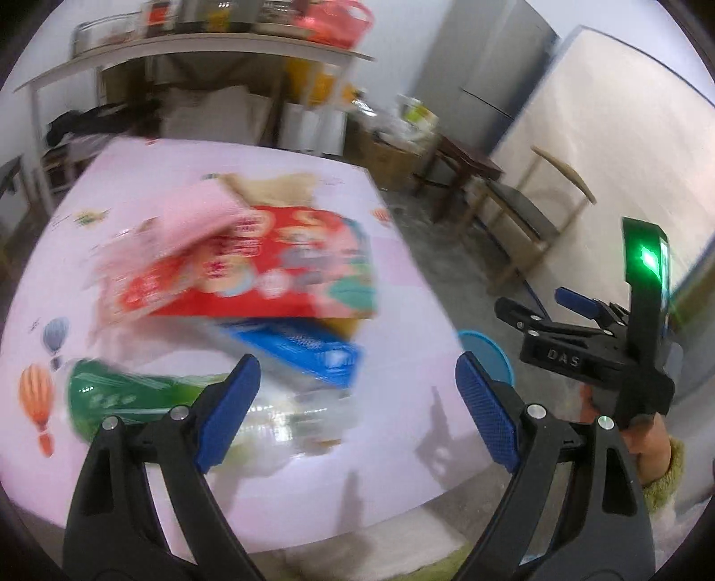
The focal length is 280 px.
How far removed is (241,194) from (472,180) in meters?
1.399

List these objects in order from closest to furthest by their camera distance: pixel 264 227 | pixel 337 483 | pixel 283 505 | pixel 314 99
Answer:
pixel 283 505 < pixel 337 483 < pixel 264 227 < pixel 314 99

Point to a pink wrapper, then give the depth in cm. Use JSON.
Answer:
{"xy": [192, 223], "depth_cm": 19.5}

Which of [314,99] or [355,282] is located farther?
[314,99]

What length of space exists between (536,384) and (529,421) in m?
1.237

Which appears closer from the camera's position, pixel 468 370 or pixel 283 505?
pixel 468 370

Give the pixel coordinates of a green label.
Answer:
[125,397]

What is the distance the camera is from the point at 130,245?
227mm

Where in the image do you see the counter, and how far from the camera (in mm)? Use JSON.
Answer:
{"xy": [402, 447], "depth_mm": 225}

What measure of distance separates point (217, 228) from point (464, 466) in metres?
0.333

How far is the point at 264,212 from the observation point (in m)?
0.271

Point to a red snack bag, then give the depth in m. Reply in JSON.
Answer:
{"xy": [267, 267], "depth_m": 0.231}

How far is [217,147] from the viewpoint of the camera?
1.540 ft

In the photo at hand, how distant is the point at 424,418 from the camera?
0.824 ft

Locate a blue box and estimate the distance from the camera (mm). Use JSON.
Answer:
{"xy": [304, 349], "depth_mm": 226}

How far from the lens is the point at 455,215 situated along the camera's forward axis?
1685mm

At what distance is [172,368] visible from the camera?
0.201 meters

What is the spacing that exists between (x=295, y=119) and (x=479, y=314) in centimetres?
143.2

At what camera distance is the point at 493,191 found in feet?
3.656

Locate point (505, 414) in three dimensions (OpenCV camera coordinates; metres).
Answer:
(0.046, 0.040, 0.070)

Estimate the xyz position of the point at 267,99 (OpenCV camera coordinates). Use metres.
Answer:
(-0.442, -0.885, 1.040)

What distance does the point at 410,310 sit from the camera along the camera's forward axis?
34.5 centimetres
